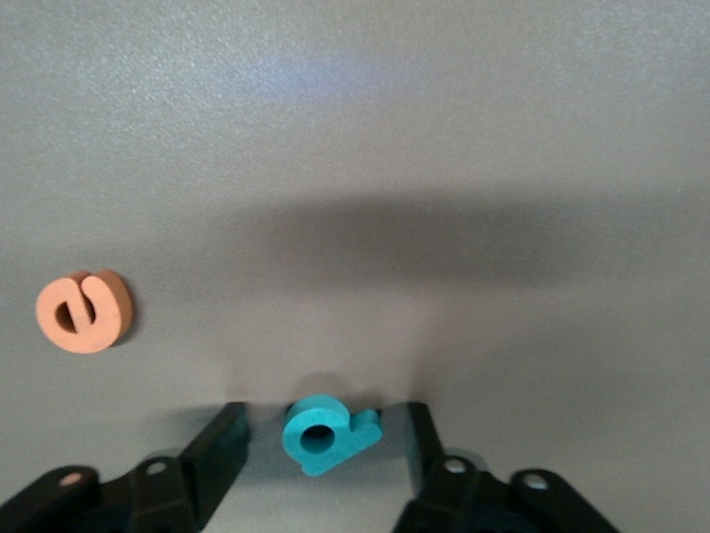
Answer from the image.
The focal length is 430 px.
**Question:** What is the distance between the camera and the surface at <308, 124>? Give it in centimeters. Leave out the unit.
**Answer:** 12.8

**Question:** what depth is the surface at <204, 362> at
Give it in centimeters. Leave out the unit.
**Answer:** 14.5

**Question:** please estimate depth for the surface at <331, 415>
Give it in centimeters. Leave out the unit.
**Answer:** 14.3

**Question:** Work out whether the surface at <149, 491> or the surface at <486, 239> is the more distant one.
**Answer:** surface at <486, 239>

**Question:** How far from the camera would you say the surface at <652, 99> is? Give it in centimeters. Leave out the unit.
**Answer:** 12.9

